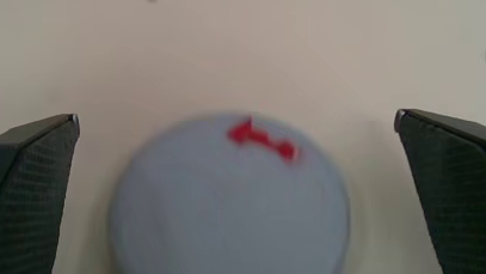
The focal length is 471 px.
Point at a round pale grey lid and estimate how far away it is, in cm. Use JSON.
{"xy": [232, 225], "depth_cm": 9.3}
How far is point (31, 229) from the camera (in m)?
0.075
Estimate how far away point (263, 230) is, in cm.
9.2
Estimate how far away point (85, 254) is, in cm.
9.9
